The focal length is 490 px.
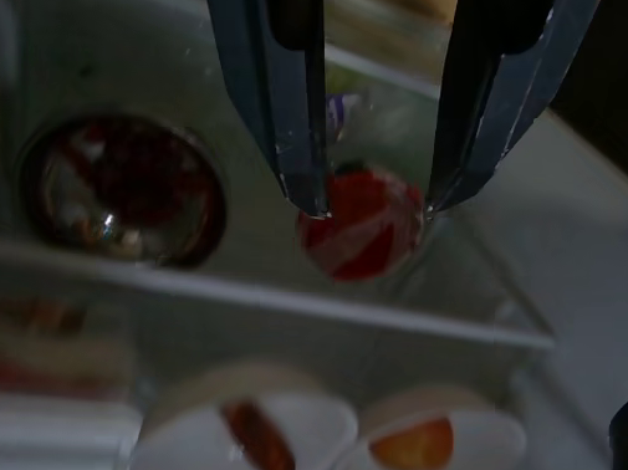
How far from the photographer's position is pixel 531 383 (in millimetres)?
431

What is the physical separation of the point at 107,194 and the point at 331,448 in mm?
304

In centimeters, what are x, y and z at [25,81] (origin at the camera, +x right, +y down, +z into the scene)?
(-25.9, -13.7, 45.8)

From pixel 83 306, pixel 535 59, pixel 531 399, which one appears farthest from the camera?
pixel 531 399

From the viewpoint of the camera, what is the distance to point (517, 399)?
43.9 cm

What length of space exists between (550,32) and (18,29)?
48.2 cm

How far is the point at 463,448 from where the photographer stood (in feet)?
1.330

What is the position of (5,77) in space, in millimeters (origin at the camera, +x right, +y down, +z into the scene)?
(-262, -133, 435)

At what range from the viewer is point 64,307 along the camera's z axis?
298 millimetres

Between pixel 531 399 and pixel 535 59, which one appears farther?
pixel 531 399

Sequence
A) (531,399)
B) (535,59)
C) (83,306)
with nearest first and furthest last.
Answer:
(535,59) < (83,306) < (531,399)

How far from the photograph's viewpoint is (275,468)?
382mm

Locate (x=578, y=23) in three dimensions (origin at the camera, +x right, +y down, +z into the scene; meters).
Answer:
(0.035, -0.028, 0.064)

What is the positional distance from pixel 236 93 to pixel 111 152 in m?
0.420

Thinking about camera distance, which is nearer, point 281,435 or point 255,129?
point 255,129

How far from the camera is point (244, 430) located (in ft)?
1.210

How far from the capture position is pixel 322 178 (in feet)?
0.297

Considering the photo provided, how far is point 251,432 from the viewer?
1.216 ft

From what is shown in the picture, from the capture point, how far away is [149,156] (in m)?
0.463

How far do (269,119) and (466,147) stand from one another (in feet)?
0.108

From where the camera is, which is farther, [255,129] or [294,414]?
[294,414]
